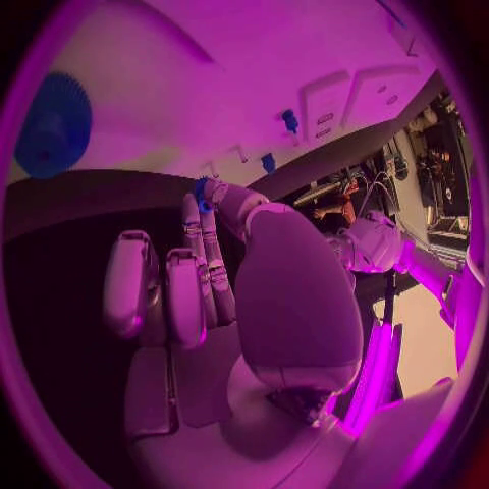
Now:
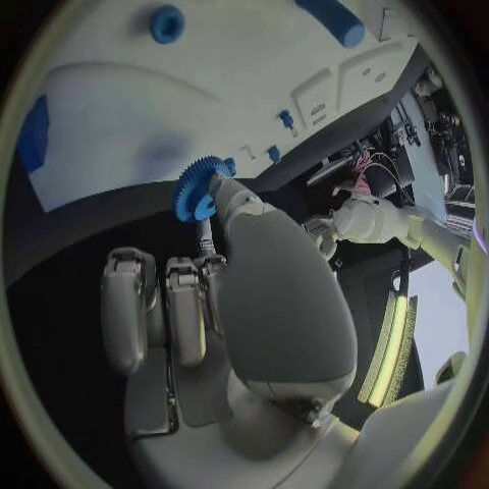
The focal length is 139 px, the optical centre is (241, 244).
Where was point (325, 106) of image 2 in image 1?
[333, 117]
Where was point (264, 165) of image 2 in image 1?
[256, 174]
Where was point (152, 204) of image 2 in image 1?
[122, 197]
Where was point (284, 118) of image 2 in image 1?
[287, 120]
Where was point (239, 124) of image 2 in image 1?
[234, 114]
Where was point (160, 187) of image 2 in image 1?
[131, 178]
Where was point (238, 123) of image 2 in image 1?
[233, 112]
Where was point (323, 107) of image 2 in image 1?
[331, 118]
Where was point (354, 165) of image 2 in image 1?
[341, 191]
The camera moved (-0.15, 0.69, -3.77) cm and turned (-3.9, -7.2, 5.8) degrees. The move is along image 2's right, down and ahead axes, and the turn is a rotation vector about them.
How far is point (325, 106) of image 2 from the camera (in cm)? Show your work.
Match in image 1: (333, 117)
Lens distortion: too large to triangulate
Depth ~ 14.7 cm
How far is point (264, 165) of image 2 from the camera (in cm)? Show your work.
Match in image 1: (256, 174)
Lens distortion: too large to triangulate
Depth ~ 31.0 cm
